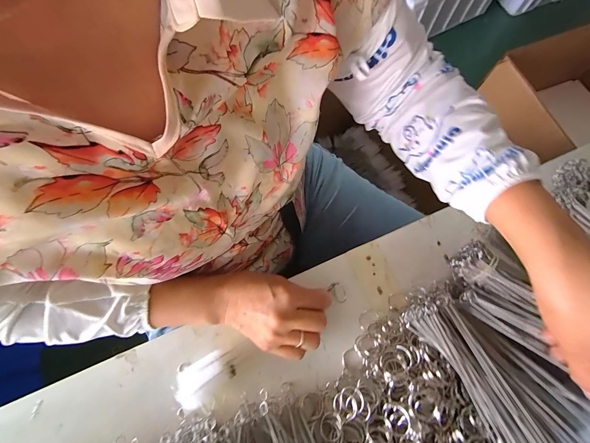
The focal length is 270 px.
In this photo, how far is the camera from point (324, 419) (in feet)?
0.931

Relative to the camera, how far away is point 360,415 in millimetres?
271

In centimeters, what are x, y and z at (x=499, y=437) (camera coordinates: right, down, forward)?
(18.2, 19.2, 23.9)

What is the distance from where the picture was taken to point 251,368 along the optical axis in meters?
0.304

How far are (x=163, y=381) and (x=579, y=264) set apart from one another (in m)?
0.389

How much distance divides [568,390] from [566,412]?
0.062 feet

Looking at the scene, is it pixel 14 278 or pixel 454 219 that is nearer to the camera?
pixel 14 278

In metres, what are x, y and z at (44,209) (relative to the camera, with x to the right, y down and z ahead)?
(-0.132, -0.006, 0.141)

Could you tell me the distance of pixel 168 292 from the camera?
276 millimetres

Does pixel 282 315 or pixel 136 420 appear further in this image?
pixel 136 420

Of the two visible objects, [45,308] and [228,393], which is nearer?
[45,308]

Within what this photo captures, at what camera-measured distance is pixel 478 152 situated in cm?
22.2

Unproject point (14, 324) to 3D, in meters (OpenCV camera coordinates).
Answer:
(-0.249, 0.092, 0.238)

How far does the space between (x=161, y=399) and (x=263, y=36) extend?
360 millimetres

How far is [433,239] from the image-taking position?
1.136 feet

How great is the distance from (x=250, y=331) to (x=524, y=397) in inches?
10.20

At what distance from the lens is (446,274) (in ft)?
1.077

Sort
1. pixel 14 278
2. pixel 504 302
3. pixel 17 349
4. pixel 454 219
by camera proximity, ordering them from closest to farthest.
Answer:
pixel 14 278 < pixel 504 302 < pixel 454 219 < pixel 17 349

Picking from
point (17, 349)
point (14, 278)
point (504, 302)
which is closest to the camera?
point (14, 278)

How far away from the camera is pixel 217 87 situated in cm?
16.1

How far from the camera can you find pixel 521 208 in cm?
20.2

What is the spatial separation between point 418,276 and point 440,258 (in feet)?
0.127

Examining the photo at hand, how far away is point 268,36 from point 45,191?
154 millimetres
